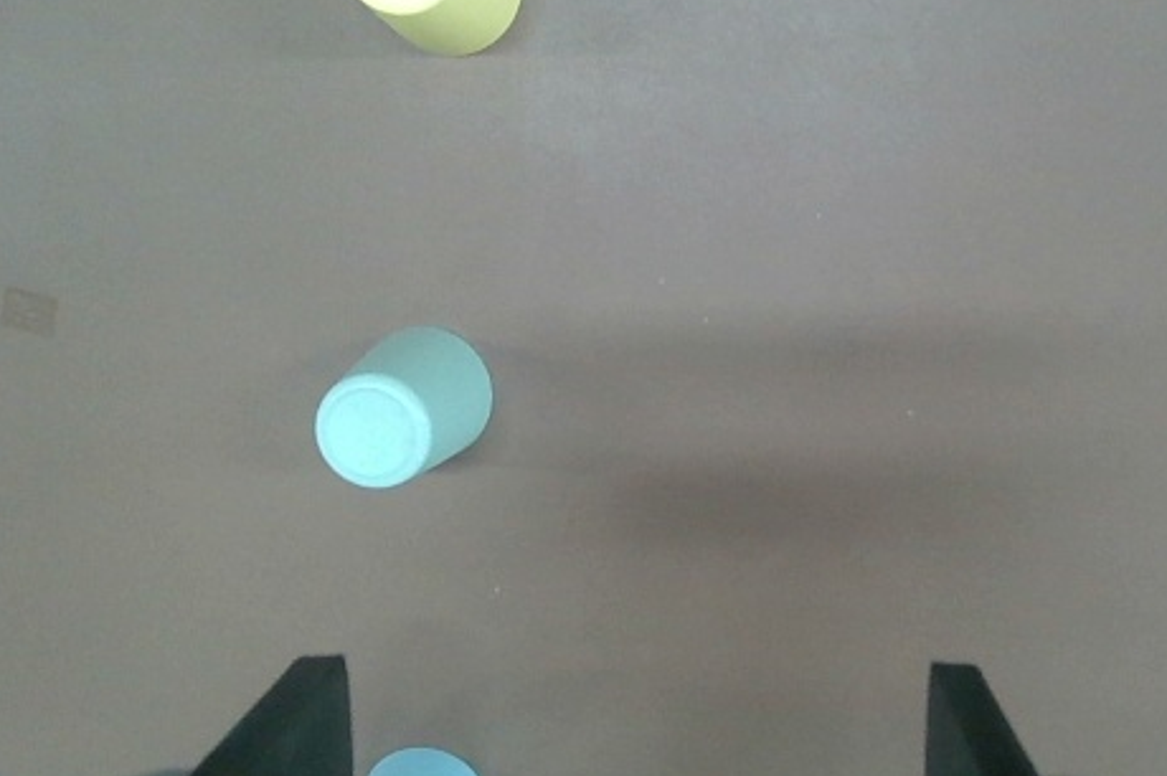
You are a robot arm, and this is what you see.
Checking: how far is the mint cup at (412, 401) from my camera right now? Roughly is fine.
Around 46cm.
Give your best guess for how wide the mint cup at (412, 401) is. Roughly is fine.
Around 6cm.
